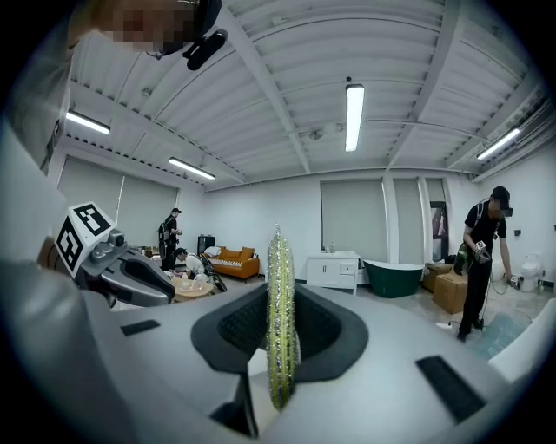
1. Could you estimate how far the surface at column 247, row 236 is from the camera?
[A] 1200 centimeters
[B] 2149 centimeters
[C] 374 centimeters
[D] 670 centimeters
[C] 374 centimeters
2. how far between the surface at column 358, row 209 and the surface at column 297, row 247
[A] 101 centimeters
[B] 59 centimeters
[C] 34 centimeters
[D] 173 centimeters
[D] 173 centimeters
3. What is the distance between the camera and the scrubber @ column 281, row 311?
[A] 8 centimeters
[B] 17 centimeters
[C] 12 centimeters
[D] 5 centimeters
[A] 8 centimeters
